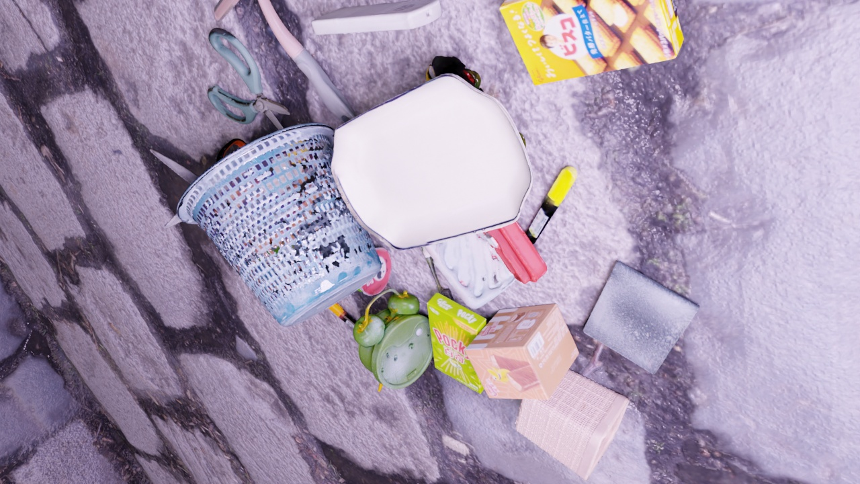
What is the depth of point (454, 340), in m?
0.858
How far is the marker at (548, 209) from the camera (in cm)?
69.3
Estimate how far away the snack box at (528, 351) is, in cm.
77.4
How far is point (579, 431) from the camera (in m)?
0.745
